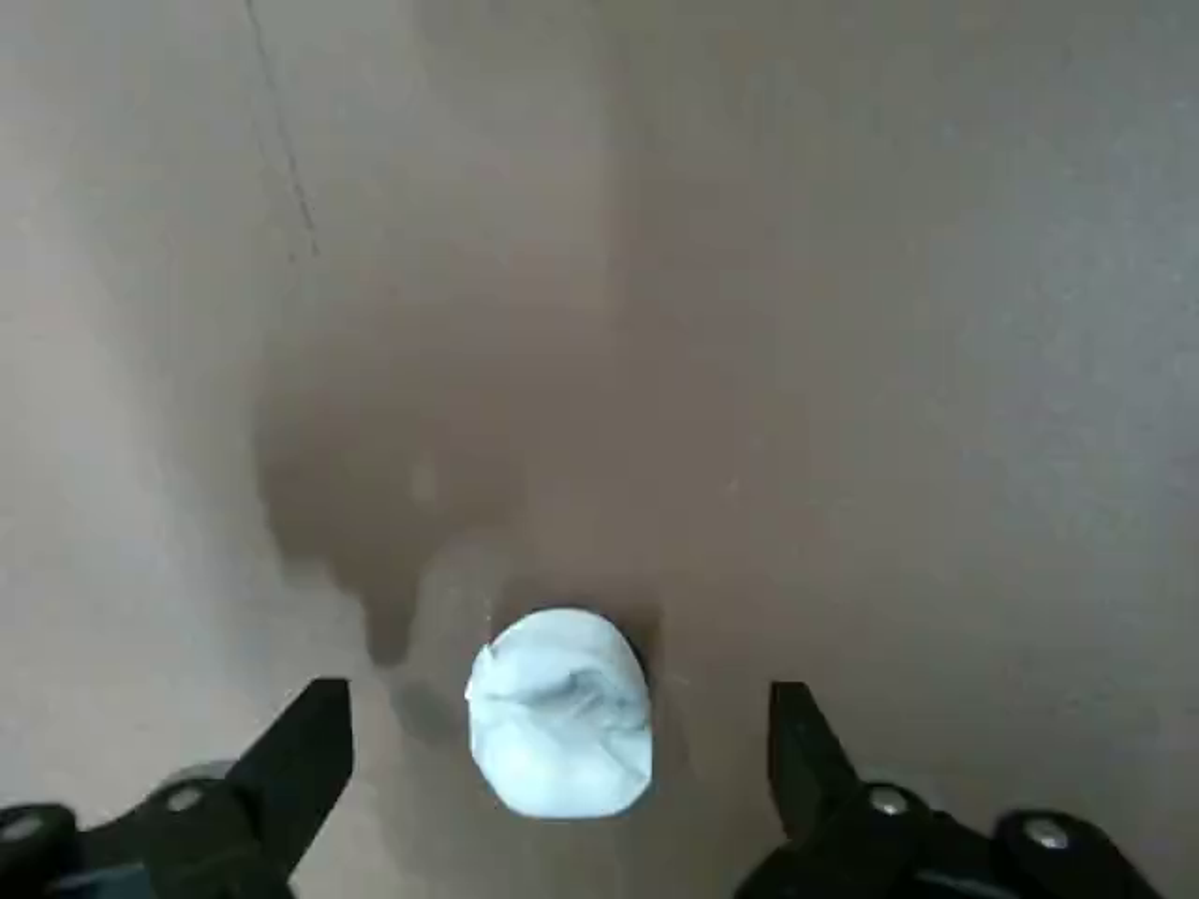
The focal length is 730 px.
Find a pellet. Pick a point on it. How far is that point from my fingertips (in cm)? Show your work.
Where the fingertips would meet: pixel (564, 695), depth ≈ 15.6 cm
Pellet: pixel (557, 740), depth ≈ 14.8 cm
Forward = object depth − fingertip depth = 14.8 − 15.6 = -0.8 cm
Right of the fingertips ≈ -0.1 cm
Down from the fingertips ≈ 0.7 cm
Straight-line distance = √(forward² + right² + down²) = √((-0.8)² + (-0.1)² + 0.7²) = 1.1 cm
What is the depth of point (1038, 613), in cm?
16.1
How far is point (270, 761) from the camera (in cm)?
11.0
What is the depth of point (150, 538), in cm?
15.4
